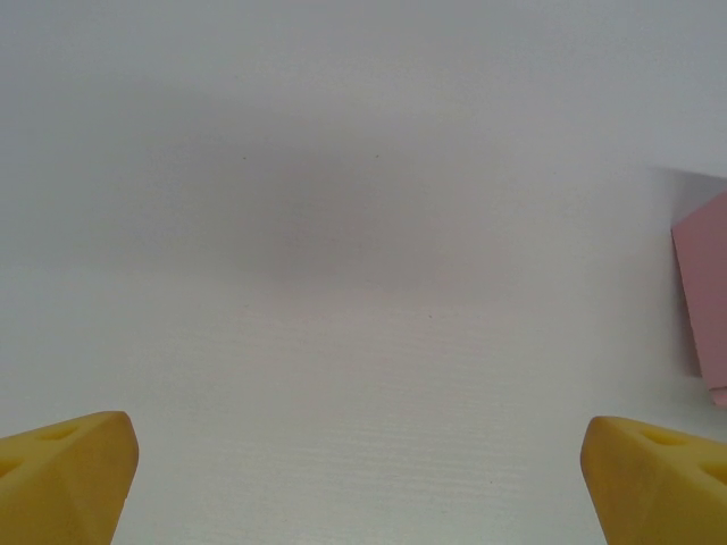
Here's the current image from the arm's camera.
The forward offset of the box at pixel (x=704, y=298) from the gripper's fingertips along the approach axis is 15.2 cm.
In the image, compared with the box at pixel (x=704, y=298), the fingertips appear lower.
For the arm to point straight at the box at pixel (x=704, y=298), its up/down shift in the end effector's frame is 5.1 cm down.
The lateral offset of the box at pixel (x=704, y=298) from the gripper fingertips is 19.1 cm right.
